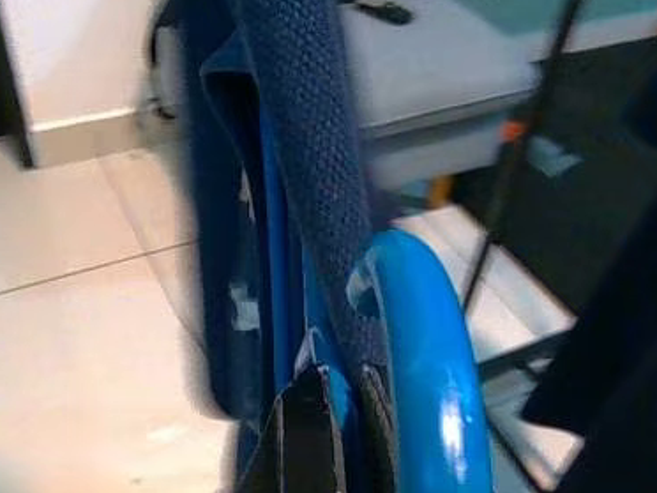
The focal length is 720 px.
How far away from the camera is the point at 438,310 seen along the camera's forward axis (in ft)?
0.226

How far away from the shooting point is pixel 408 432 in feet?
0.206

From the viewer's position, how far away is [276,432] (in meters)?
0.081

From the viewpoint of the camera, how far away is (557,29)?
0.609m

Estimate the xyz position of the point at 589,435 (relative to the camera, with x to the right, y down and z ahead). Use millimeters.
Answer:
(225, 164, 618)

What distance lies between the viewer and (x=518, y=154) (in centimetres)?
68.9

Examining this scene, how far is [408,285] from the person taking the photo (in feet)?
0.232

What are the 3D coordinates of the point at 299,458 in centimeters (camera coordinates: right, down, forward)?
(-0.3, 2.3, 7.7)

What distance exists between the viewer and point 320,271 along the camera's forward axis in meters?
0.106

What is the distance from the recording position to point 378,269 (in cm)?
7.5

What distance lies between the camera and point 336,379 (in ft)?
0.299
